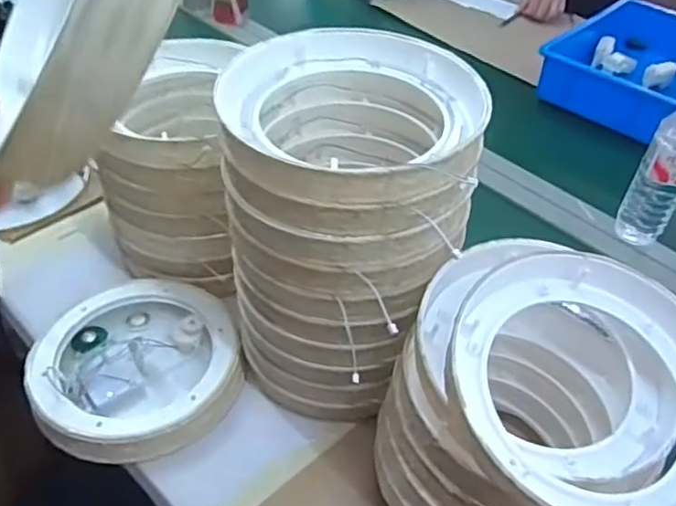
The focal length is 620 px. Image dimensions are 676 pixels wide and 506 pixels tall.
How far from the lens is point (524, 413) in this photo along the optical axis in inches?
23.79

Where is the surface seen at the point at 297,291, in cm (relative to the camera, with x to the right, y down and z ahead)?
(-3.3, 3.3, 51.7)

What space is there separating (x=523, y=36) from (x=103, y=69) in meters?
1.458

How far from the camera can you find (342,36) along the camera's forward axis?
57.5 cm

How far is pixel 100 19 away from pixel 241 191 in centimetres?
25.4

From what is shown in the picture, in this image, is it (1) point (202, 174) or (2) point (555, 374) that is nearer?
(2) point (555, 374)

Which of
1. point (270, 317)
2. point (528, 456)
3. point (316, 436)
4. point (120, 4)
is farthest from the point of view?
point (316, 436)

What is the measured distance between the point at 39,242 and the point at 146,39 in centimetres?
63.6

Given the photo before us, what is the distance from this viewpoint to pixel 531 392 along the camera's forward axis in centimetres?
58.9

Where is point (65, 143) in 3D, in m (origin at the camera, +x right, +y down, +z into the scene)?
(-0.117, -0.046, 0.275)

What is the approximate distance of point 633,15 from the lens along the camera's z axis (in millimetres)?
1371

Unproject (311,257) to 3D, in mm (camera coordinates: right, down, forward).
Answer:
(-20, 4, 480)

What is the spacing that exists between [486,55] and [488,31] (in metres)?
0.060

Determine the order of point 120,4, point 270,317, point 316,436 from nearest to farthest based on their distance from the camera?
1. point 120,4
2. point 270,317
3. point 316,436

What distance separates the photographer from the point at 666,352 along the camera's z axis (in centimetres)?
48.2

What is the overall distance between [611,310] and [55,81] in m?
0.439

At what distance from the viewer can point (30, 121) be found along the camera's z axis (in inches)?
10.24

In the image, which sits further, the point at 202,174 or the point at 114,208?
the point at 114,208

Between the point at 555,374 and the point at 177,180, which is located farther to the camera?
the point at 177,180

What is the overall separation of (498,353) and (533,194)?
46.5 cm

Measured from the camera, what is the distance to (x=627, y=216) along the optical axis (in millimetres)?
878

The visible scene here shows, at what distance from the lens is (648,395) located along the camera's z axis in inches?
19.79

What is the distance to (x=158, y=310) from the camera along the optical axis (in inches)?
28.55
